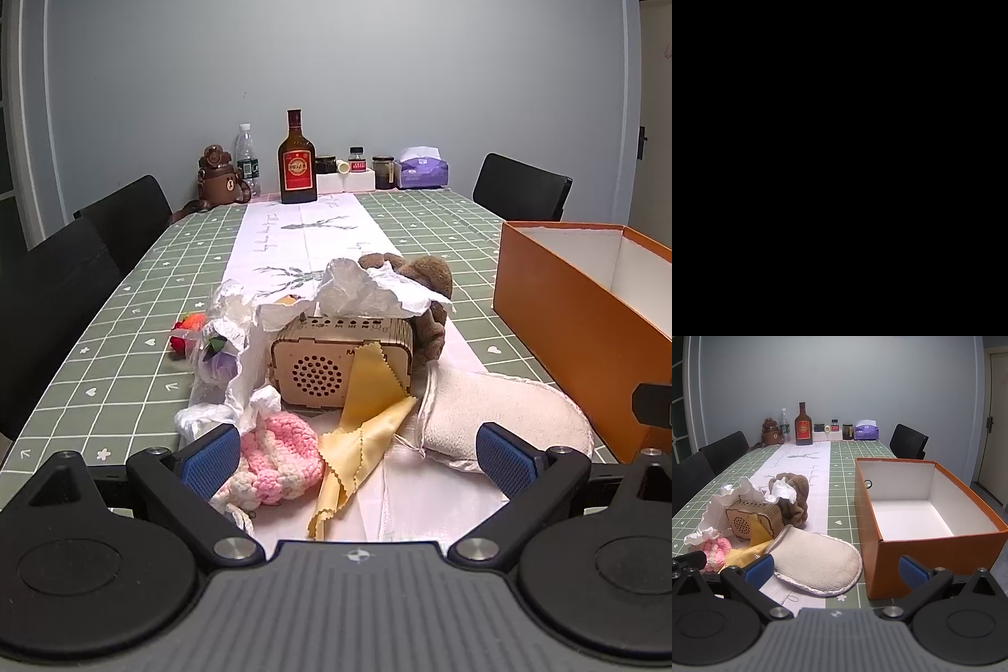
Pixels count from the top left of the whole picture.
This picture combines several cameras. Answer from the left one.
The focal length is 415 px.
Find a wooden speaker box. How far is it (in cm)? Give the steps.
Location: (341, 362)
Endpoints: (338, 409), (342, 319)
Apparent size = √((342 − 338)² + (409 − 319)²) = 90 px
Real size ≈ 7.7 cm
Distance from the camera = focal length × real size / apparent size = 415 × 7.7 / 90 = 35.5 cm
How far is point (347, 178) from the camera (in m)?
1.114
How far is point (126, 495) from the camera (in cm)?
8.6
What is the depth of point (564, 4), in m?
0.970
